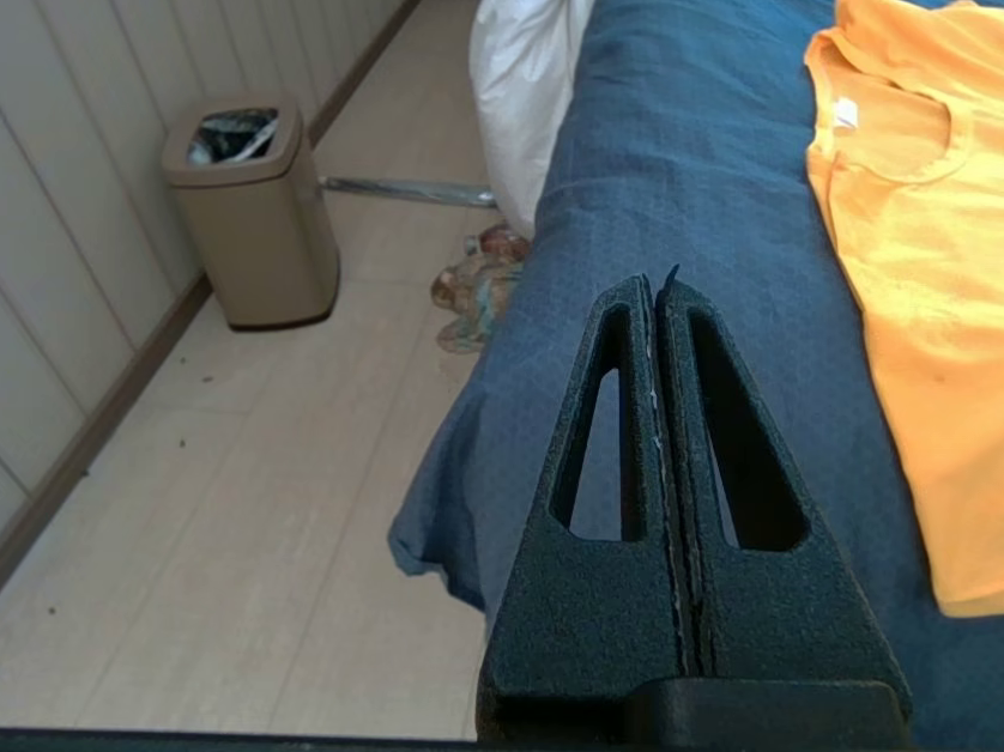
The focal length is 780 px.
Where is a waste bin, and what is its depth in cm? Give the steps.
Pixel: (249, 193)
Opposite edges: (220, 99), (282, 327)
Span in pixels = sqrt((282 - 220)**2 + (327 - 99)**2) = 236 px
True span ~ 33.4 cm
Depth = focal length * true span / span in pixels = 780 * 33.4 / 236 = 110.4 cm
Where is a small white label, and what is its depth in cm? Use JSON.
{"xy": [846, 113], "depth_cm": 49.0}
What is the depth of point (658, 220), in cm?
42.1
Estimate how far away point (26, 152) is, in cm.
87.5
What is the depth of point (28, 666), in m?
0.816
